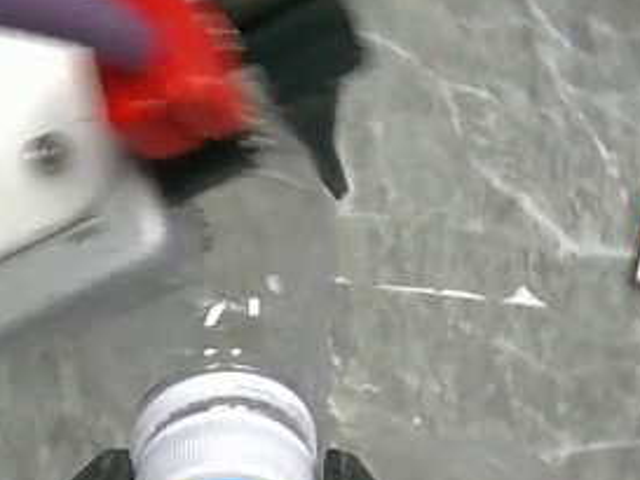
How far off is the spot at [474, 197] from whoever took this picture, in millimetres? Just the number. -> 507
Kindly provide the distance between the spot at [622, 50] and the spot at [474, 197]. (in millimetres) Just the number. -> 124
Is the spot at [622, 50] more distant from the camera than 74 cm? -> no
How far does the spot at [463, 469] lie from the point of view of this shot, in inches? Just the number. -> 19.4
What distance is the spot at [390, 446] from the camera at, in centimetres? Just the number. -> 48.1
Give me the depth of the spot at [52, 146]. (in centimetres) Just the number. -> 13.4
